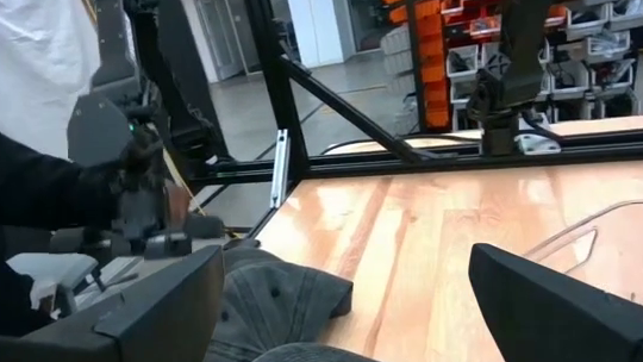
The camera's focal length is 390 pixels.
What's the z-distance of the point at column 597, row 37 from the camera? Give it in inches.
79.0 inches.

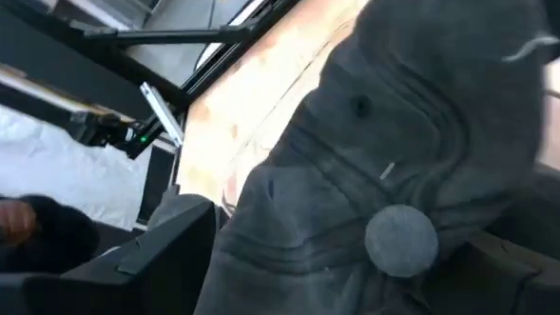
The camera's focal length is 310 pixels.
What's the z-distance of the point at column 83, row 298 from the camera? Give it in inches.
1.7 inches.

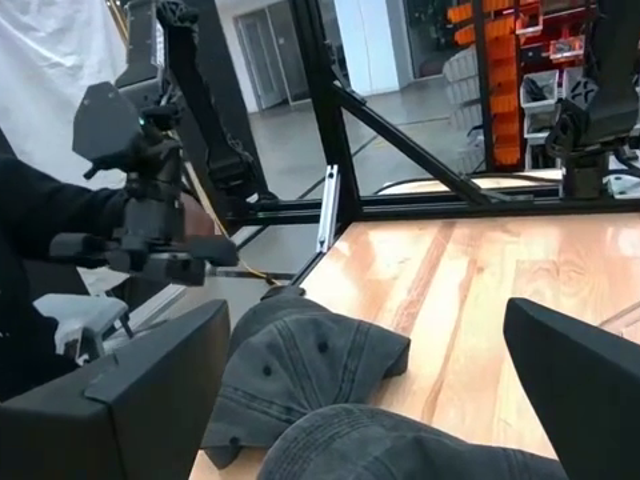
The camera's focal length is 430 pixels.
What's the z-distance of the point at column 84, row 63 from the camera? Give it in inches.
84.9 inches.

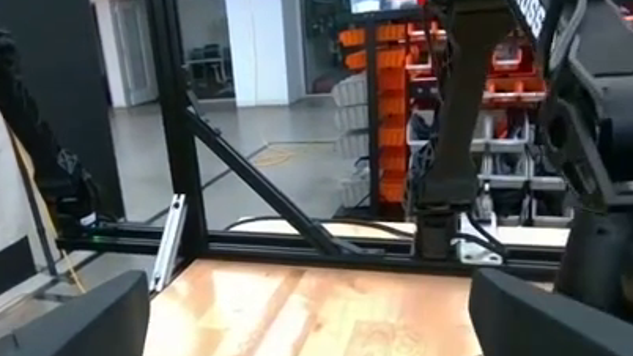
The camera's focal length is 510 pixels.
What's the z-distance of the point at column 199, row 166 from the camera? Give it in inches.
30.3 inches.

